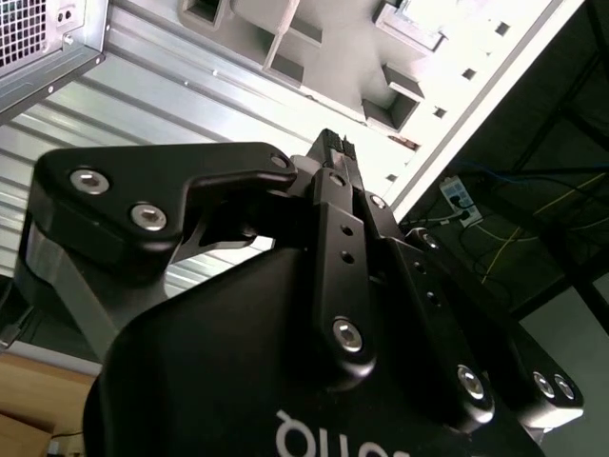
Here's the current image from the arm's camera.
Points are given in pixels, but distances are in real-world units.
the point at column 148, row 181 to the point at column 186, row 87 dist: 0.296 meters.
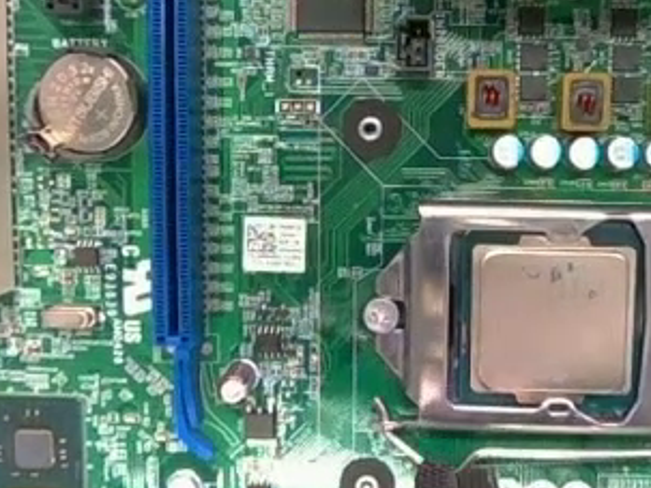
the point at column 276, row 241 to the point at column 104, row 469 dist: 0.063 meters.
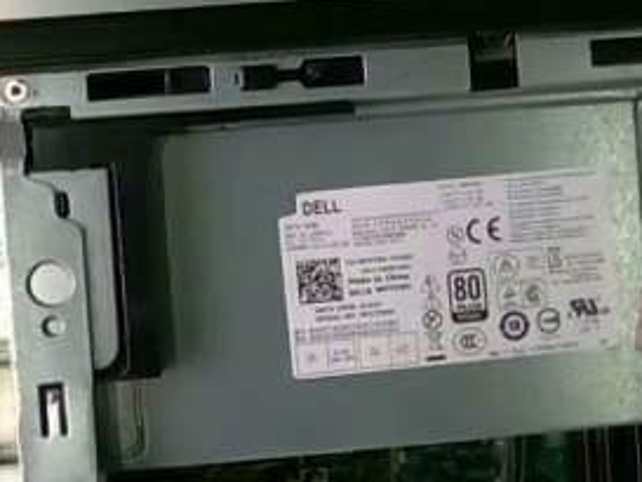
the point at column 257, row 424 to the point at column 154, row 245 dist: 0.048 meters.
